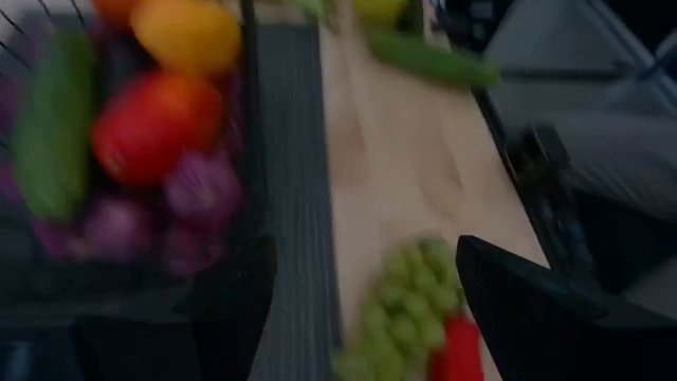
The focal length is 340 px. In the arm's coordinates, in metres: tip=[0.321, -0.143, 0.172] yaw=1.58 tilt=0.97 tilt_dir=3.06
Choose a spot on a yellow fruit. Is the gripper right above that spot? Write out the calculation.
Yellow fruit: pixel (186, 31)
Spot straight below the gripper: (324, 355)
Gap right in the image ≈ -0.112 m
Gap up in the image ≈ 0.179 m
Image right, in the arm's axes = (cos(yaw), sin(yaw)) = (cos(1.58), sin(1.58)) = (-0.009, 1.000)
Image up, in the arm's axes = (-sin(yaw), cos(yaw)) = (-1.000, -0.009)
Move = gap right × image right + gap up × image up = -0.112 × (-0.009, 1.000) + 0.179 × (-1.000, -0.009) = (-0.178, -0.114) m
Goal = tip + move = (0.321, -0.143) + (-0.178, -0.114) = (0.143, -0.257) m
Length of the move = √((-0.178)² + (-0.114)²) = 0.211 m
Lined up (within 0.02 m)? 0.211 ≥ 0.02, so no
